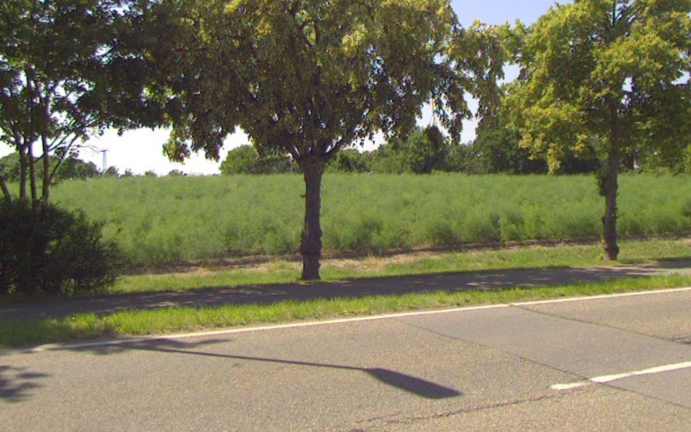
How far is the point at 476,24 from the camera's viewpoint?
594 inches

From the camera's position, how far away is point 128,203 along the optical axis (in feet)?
95.8

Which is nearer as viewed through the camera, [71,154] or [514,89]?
[71,154]

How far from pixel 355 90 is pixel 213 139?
11.1 ft

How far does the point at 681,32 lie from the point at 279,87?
10.5 m

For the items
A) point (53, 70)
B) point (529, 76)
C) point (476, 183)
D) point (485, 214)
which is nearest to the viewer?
point (53, 70)

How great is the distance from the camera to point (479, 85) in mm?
14668

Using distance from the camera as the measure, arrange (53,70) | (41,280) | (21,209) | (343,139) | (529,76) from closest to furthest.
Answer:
(21,209) → (41,280) → (53,70) → (343,139) → (529,76)

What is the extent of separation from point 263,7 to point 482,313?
644cm

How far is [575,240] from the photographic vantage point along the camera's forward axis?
26252 millimetres

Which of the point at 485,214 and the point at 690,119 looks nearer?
the point at 690,119

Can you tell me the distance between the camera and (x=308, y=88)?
563 inches

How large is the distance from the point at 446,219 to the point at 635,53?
9.98m

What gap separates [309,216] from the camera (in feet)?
52.0

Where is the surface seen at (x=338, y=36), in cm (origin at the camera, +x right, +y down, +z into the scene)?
(-12, -283, 1207)

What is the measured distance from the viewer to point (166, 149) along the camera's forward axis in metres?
17.4

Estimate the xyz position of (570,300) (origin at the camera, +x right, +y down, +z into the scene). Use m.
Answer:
(2.78, 1.00, 9.47)

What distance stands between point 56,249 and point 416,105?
731 cm

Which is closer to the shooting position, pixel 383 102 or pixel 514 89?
pixel 383 102

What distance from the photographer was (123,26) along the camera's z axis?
1136 cm

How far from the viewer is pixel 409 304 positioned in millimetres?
8941

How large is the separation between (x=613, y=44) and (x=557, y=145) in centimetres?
267

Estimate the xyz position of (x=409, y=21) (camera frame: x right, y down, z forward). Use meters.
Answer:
(1.24, -3.64, 14.39)
